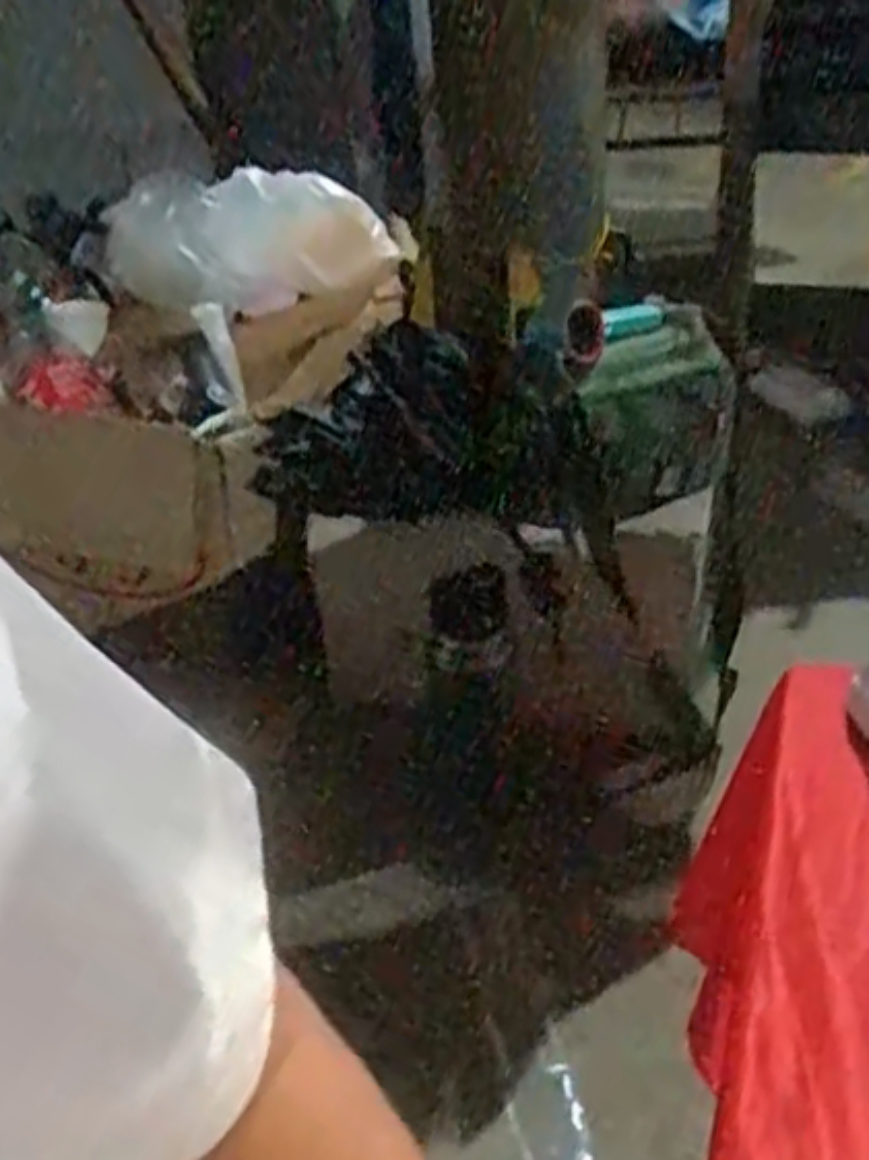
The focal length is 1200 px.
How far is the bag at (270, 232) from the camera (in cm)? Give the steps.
Edge pixels: (106, 271), (399, 246)
Actual size ≈ 33.1 cm
Apparent size = √((399 − 106)² + (271 − 246)²) = 294 px
Depth = focal length × actual size / apparent size = 1200 × 33.1 / 294 = 135.1 cm
